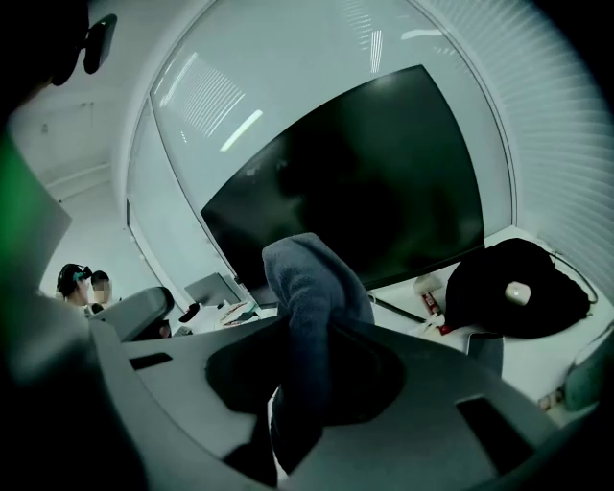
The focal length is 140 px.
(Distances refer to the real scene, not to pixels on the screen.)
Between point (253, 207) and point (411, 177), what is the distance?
1.033ft

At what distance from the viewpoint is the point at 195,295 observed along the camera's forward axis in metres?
1.082

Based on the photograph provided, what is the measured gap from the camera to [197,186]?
1.957 ft

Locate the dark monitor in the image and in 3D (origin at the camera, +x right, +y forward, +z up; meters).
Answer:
(365, 182), at (0.095, 0.226, 0.106)

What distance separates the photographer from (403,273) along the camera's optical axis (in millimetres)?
269

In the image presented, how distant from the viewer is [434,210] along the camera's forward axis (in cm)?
20.5

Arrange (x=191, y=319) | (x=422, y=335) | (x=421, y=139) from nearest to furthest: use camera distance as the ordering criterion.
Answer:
(x=421, y=139), (x=422, y=335), (x=191, y=319)

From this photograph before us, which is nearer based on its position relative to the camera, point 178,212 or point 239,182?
point 239,182

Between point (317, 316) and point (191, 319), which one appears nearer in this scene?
point (317, 316)

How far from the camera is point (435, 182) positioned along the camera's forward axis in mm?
187

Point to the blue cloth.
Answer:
[312,287]

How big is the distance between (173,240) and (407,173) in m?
1.398

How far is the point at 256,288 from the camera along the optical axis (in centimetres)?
41.9

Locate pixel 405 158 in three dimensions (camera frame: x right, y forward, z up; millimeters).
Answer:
(157, 189, 140)

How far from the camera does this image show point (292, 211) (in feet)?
0.941

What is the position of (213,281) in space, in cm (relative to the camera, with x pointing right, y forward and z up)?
(-61.1, 82.1, -23.4)

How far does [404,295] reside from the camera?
33.2 cm

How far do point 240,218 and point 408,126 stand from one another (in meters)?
0.388

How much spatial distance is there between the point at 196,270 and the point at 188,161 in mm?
760
